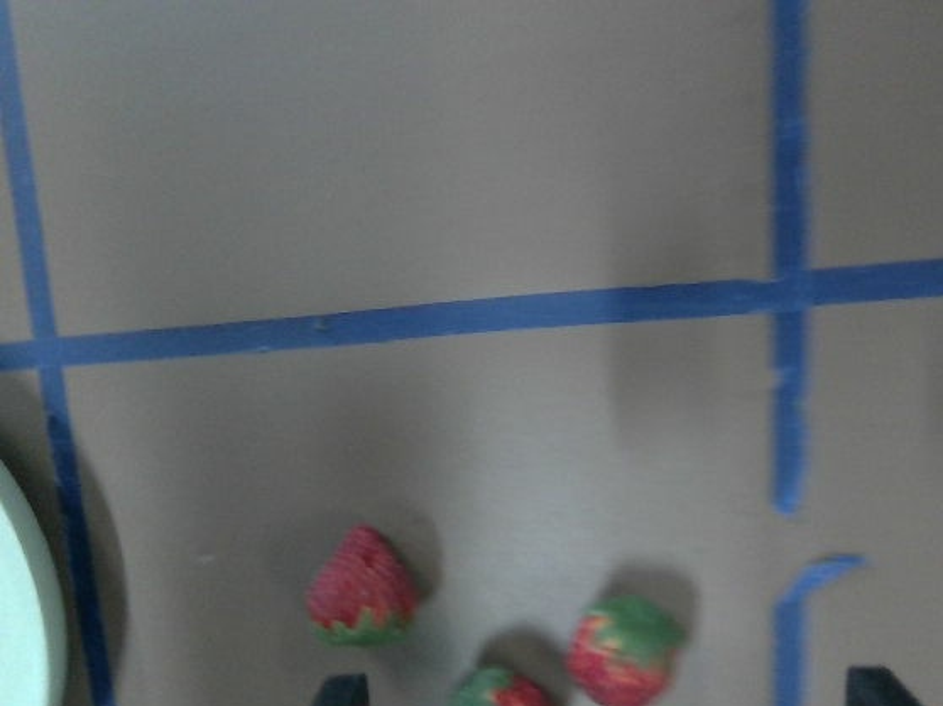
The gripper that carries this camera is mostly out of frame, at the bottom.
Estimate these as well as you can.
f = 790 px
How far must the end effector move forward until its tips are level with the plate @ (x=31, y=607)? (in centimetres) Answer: 10.7
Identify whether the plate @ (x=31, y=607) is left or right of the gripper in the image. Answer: left
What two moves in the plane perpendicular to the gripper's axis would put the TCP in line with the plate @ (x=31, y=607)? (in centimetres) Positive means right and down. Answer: -19.1, 2.3
